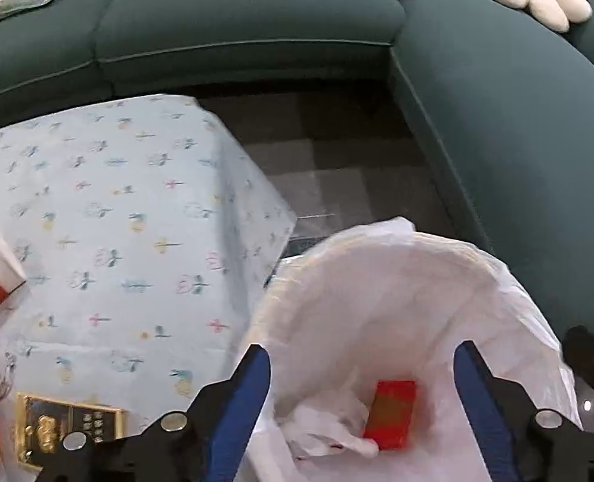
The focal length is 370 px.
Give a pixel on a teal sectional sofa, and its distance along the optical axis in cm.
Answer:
(537, 115), 52.0 cm

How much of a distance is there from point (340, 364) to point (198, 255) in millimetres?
215

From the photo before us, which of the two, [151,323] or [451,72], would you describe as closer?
[151,323]

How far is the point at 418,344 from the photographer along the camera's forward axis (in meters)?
0.38

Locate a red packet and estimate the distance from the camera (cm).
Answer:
[391,413], 37.7 cm

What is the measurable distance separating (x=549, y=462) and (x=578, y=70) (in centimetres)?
104.1

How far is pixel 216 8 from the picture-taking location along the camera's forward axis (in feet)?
2.12

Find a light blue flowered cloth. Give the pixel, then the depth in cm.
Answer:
[119,199], 30.1 cm

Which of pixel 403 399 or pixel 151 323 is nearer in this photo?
pixel 151 323

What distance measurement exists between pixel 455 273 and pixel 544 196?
286 millimetres

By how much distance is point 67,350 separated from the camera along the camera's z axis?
0.23 m

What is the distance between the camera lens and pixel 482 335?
295 millimetres

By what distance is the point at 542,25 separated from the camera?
0.81m

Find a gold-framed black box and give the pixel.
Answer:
[65, 425]

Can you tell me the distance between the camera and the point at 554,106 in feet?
1.78

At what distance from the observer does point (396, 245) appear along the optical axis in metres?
0.27

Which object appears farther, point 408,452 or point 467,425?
point 408,452

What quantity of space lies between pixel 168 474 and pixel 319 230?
779 mm

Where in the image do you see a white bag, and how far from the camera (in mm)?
(406, 294), 337 mm

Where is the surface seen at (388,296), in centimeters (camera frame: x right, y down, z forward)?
(8.7, 5.3, 34.1)

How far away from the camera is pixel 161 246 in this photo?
28.0 cm

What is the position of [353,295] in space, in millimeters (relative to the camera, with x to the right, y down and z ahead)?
(50, 49, 327)
